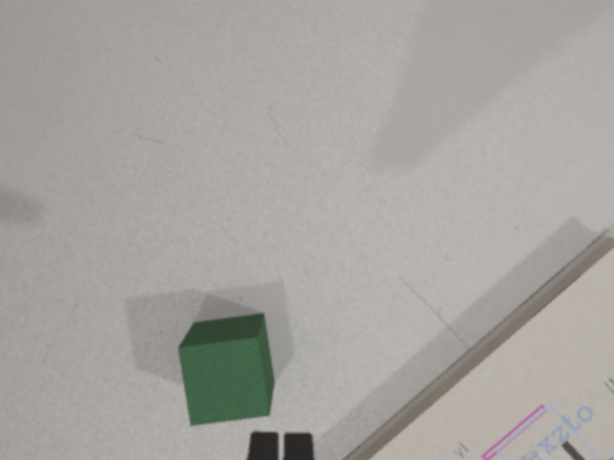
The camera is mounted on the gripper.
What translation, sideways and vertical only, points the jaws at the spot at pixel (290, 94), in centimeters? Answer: 0.2 cm to the right, 7.5 cm up
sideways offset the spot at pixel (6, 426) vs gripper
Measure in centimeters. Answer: 9.9 cm to the left
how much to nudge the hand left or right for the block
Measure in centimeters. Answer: 1.7 cm to the left
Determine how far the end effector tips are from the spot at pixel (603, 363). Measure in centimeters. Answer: 12.9 cm
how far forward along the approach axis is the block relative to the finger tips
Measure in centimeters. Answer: 7.1 cm
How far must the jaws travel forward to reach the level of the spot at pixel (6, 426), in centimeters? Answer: 10.0 cm
